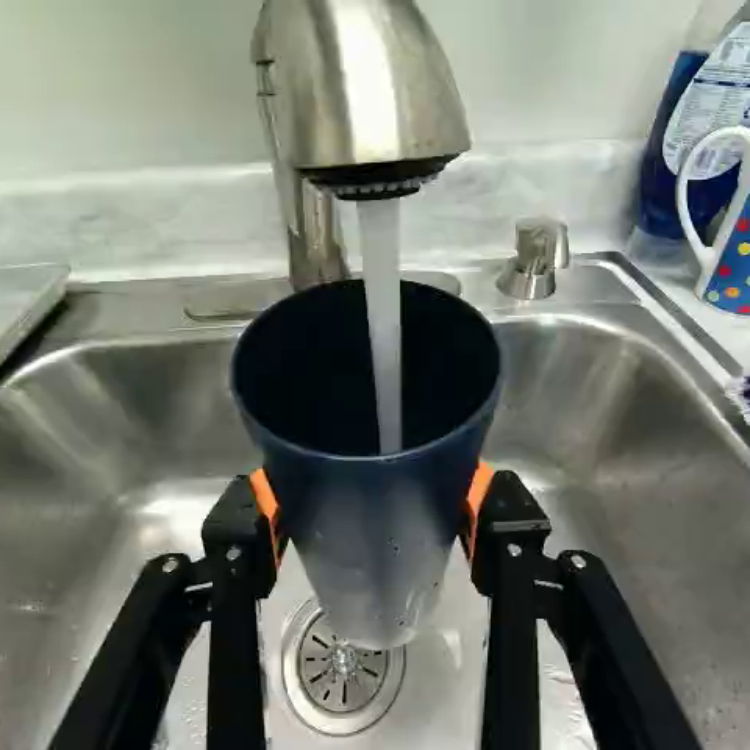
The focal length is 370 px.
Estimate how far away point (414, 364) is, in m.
0.14
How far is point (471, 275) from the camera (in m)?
0.38
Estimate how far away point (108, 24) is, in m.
0.29
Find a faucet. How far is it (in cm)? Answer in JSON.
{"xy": [380, 86], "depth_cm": 8.9}
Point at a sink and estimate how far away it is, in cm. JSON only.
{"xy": [91, 469], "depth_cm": 35.9}
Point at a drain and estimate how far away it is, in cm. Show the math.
Location: (344, 672)
Edge pixels: (281, 647), (391, 707)
Size in the image = √((391 - 281)² + (707 - 647)²) = 125 px
Real size ≈ 11.0 cm
Distance from the camera = focal length × real size / size in the image = 370 × 11.0 / 125 = 32.6 cm
